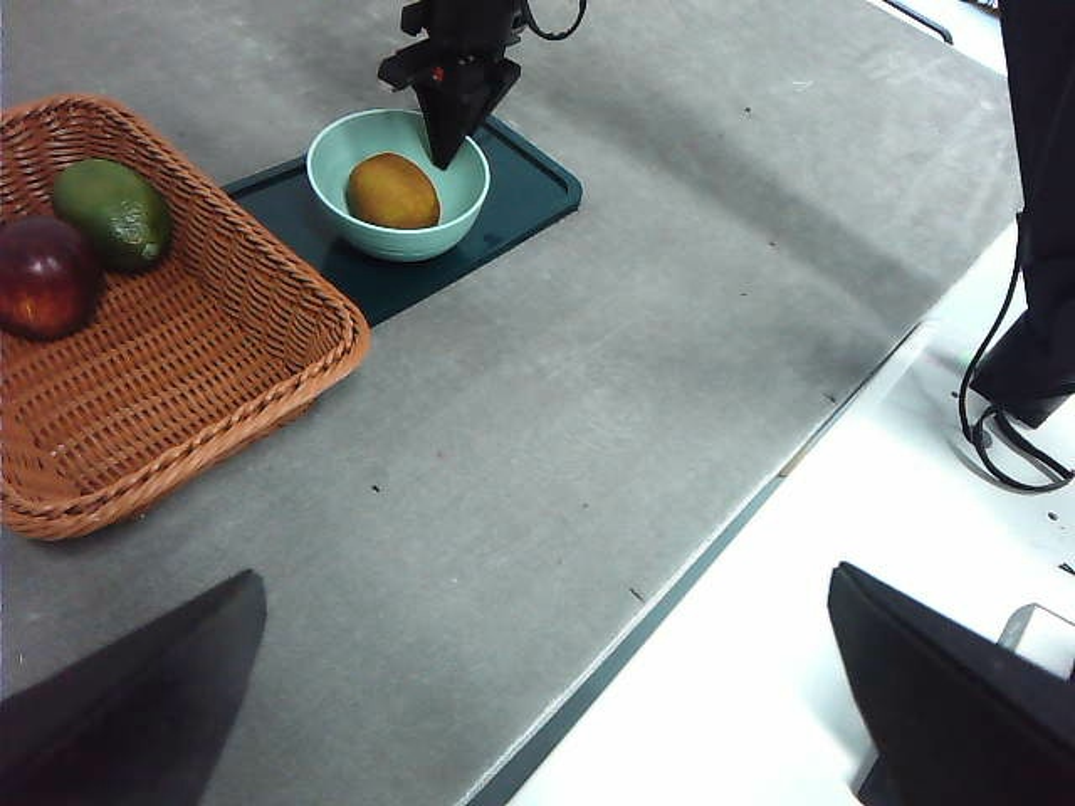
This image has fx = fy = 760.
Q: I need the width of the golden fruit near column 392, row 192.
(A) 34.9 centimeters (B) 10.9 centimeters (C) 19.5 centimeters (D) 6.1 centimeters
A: (D) 6.1 centimeters
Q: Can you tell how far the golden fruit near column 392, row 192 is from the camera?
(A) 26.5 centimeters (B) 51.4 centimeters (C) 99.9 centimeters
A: (B) 51.4 centimeters
